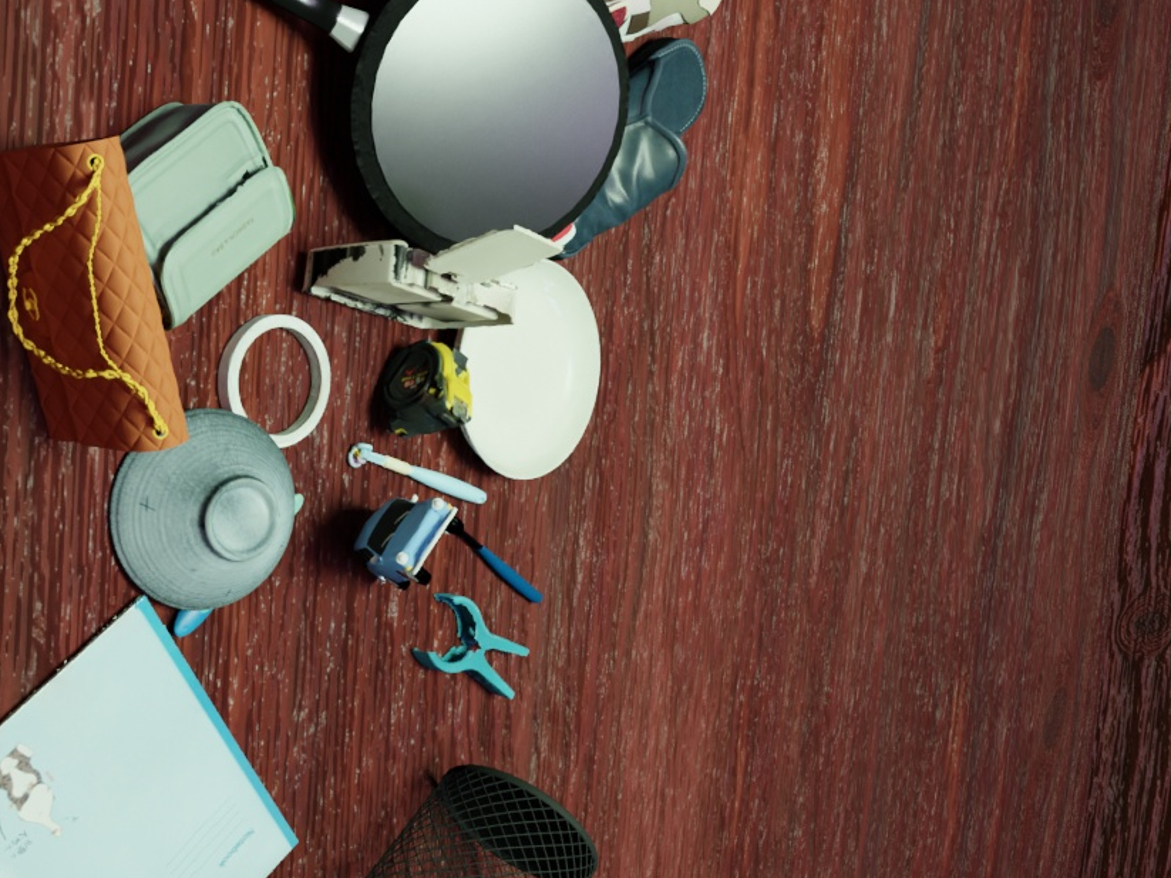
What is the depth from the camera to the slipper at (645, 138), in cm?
113.1
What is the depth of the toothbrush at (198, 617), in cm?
91.1
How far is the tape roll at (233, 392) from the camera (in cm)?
91.7
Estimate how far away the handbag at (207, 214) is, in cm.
81.8
